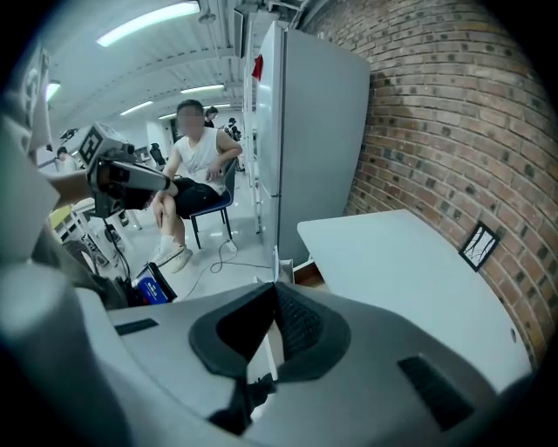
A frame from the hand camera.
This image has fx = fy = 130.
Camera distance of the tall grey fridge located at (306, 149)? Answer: 60.2 cm
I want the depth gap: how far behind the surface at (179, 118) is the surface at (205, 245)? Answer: 65.3 cm
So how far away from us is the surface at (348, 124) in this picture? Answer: 56.9 cm
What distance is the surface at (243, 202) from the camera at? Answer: 214.3 cm
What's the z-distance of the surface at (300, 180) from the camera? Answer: 69.0 cm
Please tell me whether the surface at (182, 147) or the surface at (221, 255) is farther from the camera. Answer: the surface at (221, 255)
